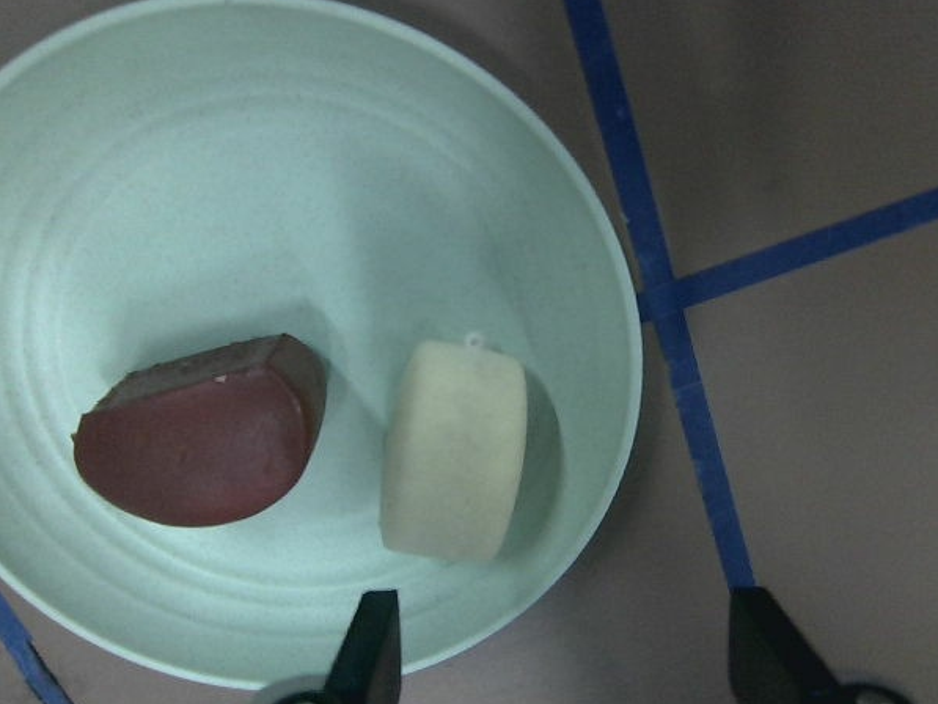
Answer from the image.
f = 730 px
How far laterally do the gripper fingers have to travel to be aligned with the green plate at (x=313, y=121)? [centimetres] Left: 6.4 centimetres
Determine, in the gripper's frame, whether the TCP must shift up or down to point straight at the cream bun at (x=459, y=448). Up
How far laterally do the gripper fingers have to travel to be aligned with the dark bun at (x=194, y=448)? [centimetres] Left: 9.2 centimetres
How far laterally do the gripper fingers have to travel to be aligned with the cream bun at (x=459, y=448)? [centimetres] Left: 2.6 centimetres
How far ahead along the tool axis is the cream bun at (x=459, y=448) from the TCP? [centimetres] 5.2 centimetres
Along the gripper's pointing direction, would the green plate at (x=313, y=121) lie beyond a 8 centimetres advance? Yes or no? No
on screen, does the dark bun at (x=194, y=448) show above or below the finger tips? Above
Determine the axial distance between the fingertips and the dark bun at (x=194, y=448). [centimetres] 2.8 centimetres
